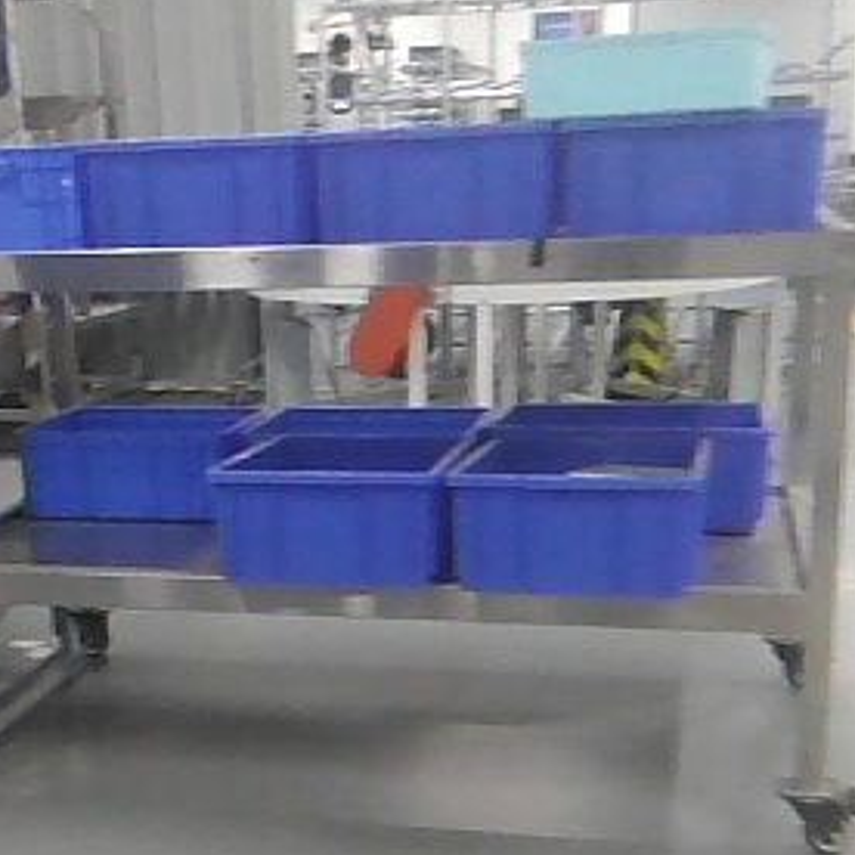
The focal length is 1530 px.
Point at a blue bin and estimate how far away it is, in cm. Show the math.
Position in the image: (413, 181)
Edges: (318, 188), (554, 180)
Span in the image = sqrt((554 - 318)**2 + (188 - 180)**2) = 236 px
Real span ~ 31.3 cm
Distance from the camera = focal length * real span / span in the image = 1530 * 31.3 / 236 = 202.9 cm
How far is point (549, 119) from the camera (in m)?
2.076
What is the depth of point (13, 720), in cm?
268.1
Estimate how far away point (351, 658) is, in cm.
288.9
